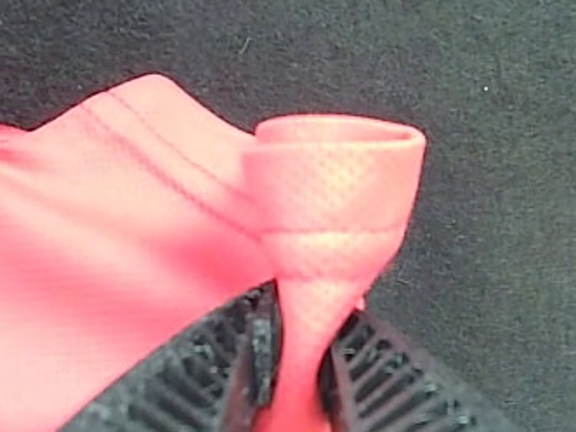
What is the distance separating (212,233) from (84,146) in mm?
35

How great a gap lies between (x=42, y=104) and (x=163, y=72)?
3.1 cm

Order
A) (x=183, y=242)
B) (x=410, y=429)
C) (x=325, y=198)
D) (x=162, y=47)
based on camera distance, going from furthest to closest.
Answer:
(x=162, y=47), (x=183, y=242), (x=325, y=198), (x=410, y=429)

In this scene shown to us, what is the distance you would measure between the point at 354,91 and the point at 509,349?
0.087 metres

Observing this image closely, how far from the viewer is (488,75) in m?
0.201

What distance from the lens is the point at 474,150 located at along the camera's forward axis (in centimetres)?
20.6

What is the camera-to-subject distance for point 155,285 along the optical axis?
163 mm

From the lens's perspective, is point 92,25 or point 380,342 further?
point 92,25

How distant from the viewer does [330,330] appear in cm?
12.4

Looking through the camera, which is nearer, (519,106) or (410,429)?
(410,429)

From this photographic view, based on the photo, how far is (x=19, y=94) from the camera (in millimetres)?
201

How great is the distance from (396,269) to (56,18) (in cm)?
10.9

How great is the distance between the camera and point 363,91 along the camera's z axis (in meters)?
0.202

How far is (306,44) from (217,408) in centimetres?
11.9

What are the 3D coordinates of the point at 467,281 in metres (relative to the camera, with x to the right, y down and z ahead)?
(0.050, 0.018, 0.216)

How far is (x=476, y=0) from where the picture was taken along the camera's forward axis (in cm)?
19.7

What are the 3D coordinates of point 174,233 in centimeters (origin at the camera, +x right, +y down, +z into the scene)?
(-2.3, 0.4, 16.3)

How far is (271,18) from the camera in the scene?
0.647 feet

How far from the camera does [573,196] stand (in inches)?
8.28

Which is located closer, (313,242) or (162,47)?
(313,242)

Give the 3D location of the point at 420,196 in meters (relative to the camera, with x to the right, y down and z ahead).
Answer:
(0.036, -0.005, 0.210)

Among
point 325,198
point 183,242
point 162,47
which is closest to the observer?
point 325,198
